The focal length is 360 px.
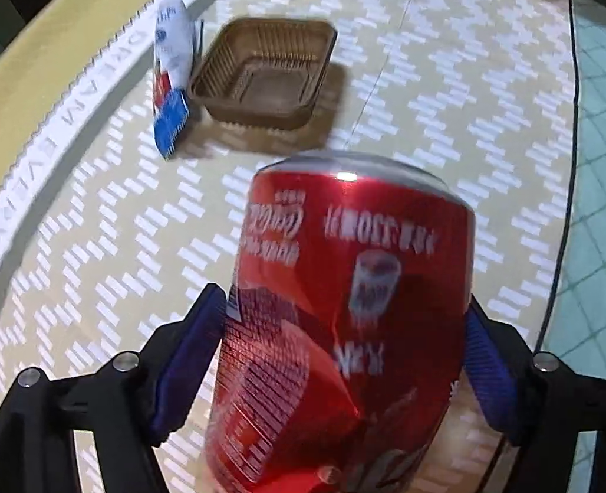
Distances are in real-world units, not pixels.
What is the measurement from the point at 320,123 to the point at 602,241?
164mm

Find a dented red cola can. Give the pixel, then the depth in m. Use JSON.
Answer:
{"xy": [344, 343], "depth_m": 0.077}

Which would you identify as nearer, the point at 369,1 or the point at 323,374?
the point at 323,374

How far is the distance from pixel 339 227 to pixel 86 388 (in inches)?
2.86

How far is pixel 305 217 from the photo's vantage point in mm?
85

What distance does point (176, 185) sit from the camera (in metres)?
0.183

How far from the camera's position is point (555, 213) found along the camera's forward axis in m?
0.149

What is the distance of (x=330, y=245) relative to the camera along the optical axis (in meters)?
0.082

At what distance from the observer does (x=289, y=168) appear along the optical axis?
9.2 centimetres

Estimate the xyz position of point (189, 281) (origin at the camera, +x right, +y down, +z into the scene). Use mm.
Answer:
(-53, 17, 165)

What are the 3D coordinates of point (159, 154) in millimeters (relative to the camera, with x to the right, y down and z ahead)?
(-83, -50, 191)

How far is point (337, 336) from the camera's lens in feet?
0.256

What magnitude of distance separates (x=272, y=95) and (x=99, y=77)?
15.0 centimetres

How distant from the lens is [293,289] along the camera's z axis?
0.084 m

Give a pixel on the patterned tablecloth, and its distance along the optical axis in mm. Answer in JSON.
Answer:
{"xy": [456, 48], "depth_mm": 189}

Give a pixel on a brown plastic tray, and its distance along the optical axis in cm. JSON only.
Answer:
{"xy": [267, 77], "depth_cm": 19.7}

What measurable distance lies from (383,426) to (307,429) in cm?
1.7

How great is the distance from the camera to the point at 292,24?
0.580 feet

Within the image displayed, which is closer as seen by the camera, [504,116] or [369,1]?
[504,116]
